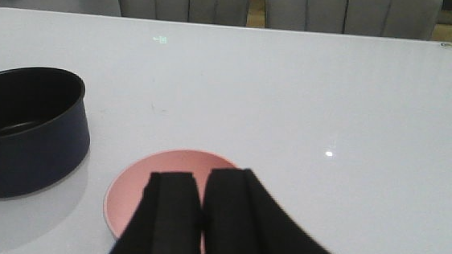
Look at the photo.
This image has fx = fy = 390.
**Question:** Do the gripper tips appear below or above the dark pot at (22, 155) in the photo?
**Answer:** In the photo, the gripper tips are below the dark pot at (22, 155).

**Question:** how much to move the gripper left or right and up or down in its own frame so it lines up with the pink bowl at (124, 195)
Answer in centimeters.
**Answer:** You'd move 6.9 cm to the left and 15.2 cm down.

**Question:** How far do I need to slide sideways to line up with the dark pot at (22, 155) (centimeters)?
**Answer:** Around 18.1 cm to the left.

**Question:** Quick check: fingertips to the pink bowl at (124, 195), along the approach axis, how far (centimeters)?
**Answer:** About 21.8 cm.

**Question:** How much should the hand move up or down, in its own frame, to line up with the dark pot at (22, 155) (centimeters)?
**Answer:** The up/down offset of the dark pot at (22, 155) from the tool axis, in the gripper's frame, is 13.6 cm down.

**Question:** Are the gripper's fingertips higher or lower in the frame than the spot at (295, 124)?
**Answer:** In the frame, the gripper's fingertips appear lower than the spot at (295, 124).

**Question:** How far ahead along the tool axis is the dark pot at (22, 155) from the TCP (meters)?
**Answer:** Around 0.264 m to go.

